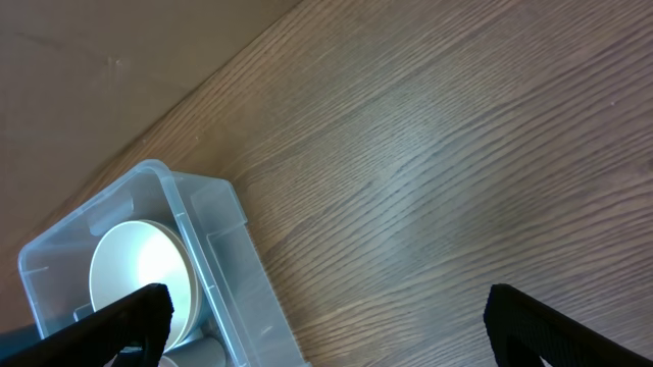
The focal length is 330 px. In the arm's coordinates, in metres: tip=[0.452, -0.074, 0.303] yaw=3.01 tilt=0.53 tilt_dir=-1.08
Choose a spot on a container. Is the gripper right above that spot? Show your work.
Container: at (189, 202)
Going straight down, the gripper lands at: (410, 210)
Gap right in the picture ≈ -0.223 m
Gap up in the picture ≈ 0.010 m
Picture right, in the arm's axes = (cos(yaw), sin(yaw)) = (cos(3.01), sin(3.01)) = (-0.991, 0.131)
Picture up, in the arm's axes = (-sin(yaw), cos(yaw)) = (-0.131, -0.991)
Move = gap right · picture right + gap up · picture up = -0.223 · (-0.991, 0.131) + 0.010 · (-0.131, -0.991) = (0.220, -0.039) m
New position = tip + move = (0.452, -0.074) + (0.220, -0.039) = (0.672, -0.113) m
Length of the move = √(0.220² + (-0.039)²) = 0.223 m
Lined up (within 0.02 m)? 0.223 ≥ 0.02, so no
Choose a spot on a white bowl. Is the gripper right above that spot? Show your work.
White bowl: at (141, 258)
Going straight down, the gripper lands at: (410, 210)
Gap right in the picture ≈ -0.345 m
Gap up in the picture ≈ -0.072 m
Picture right, in the arm's axes = (cos(yaw), sin(yaw)) = (cos(3.01), sin(3.01)) = (-0.991, 0.131)
Picture up, in the arm's axes = (-sin(yaw), cos(yaw)) = (-0.131, -0.991)
Move = gap right · picture right + gap up · picture up = -0.345 · (-0.991, 0.131) + (-0.072) · (-0.131, -0.991) = (0.351, 0.026) m
New position = tip + move = (0.452, -0.074) + (0.351, 0.026) = (0.803, -0.048) m
Length of the move = √(0.351² + 0.026²) = 0.352 m
Lined up (within 0.02 m)? 0.352 ≥ 0.02, so no
